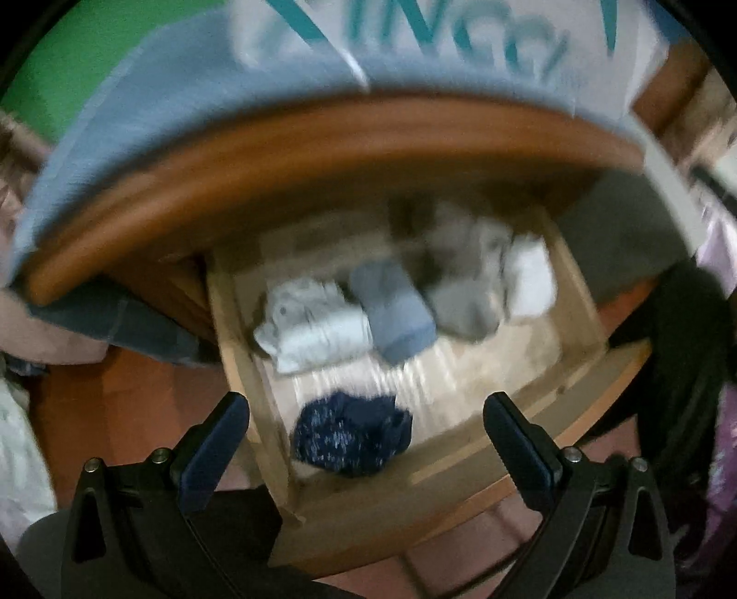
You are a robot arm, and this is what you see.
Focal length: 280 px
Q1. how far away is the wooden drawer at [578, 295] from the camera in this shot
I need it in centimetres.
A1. approximately 26.0 centimeters

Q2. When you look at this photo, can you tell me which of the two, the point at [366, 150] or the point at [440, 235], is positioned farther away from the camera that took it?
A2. the point at [440, 235]

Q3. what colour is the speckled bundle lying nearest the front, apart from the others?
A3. It's dark navy blue with lighter speckles.

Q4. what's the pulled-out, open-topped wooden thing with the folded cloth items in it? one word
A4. Drawer

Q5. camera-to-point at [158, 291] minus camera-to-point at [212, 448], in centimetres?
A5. approximately 6.9 centimeters

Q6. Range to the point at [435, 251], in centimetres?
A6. approximately 28.3 centimeters

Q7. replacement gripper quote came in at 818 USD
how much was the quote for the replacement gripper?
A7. 818 USD

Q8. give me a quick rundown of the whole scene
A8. A gripper with two dark fingers is positioned over an open wooden drawer holding a few folded or bundled cloth items. There's a reddish tiled floor below, and blue fabric and a white item with teal lettering above. The edges look cluttered and a bit blurry.

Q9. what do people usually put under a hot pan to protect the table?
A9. A trivet or heat-proof mat

